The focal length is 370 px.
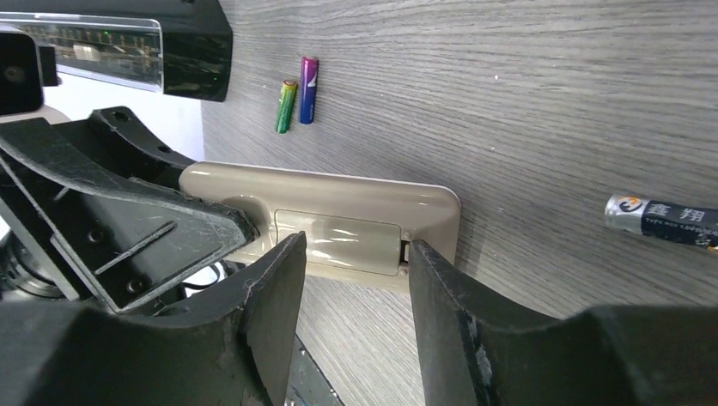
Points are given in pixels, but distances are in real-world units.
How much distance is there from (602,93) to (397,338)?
0.528ft

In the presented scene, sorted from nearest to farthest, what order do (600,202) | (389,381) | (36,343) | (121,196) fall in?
(36,343) < (600,202) < (121,196) < (389,381)

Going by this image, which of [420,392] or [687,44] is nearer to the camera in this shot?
[687,44]

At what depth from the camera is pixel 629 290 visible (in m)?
0.108

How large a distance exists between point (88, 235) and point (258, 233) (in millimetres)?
84

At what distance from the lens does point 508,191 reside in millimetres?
138

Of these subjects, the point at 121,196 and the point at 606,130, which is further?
the point at 121,196

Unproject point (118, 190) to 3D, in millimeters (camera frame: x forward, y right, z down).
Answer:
(164, -106, -5)

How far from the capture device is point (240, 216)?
16.1 cm

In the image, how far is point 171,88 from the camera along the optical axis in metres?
0.400

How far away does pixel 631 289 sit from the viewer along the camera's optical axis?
0.108 metres

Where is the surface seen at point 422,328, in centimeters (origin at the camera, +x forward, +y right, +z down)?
(11.4, 1.9, 3.9)

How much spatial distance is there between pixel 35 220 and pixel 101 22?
0.251 meters

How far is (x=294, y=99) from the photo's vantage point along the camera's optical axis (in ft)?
0.911

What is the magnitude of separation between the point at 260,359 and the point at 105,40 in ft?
1.285

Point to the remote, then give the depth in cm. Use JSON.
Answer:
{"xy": [340, 203], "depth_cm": 15.3}

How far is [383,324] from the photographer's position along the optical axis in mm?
224

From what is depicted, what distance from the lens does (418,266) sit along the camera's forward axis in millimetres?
120
